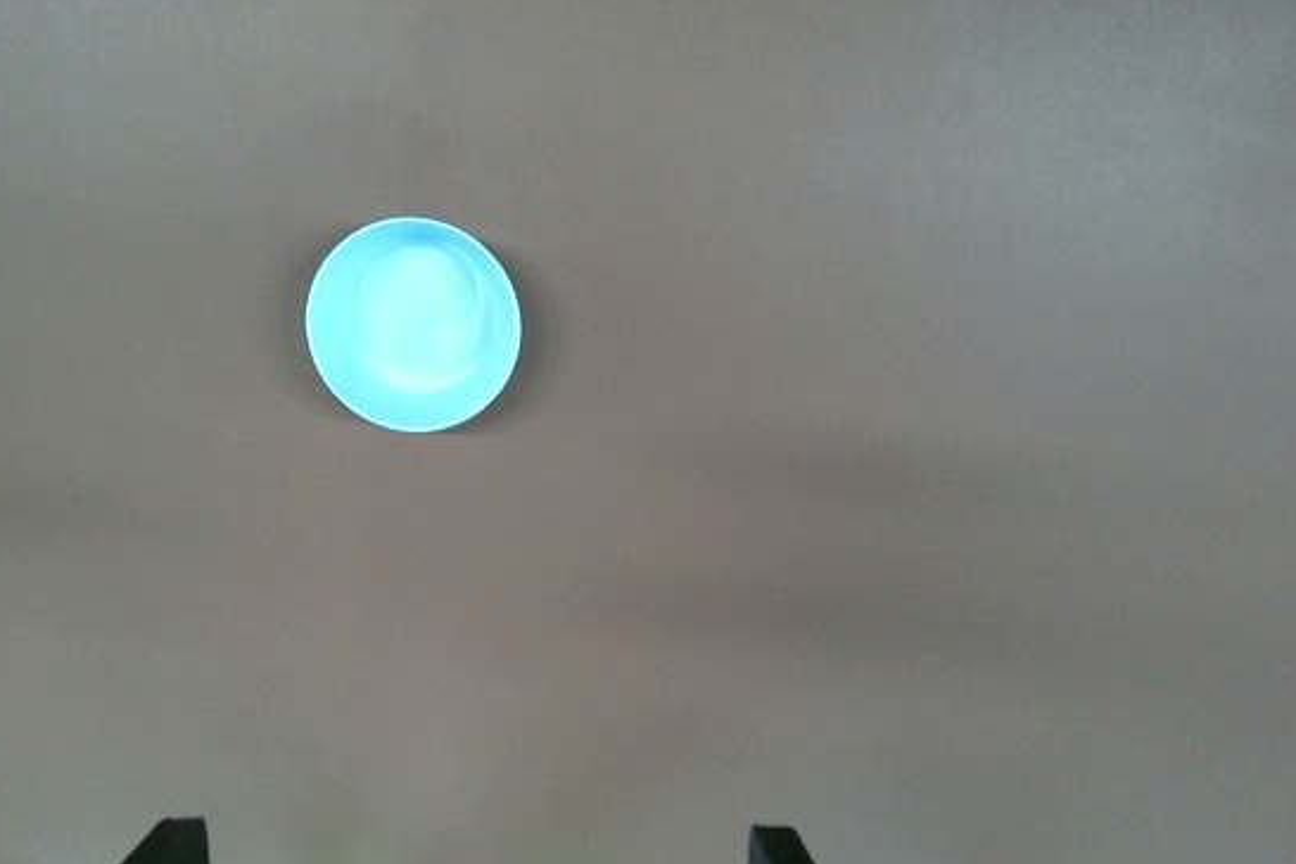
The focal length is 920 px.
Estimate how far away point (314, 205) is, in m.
0.536
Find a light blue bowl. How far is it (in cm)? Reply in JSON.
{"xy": [411, 319], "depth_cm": 55.7}
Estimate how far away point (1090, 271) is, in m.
0.562
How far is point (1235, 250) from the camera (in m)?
0.561
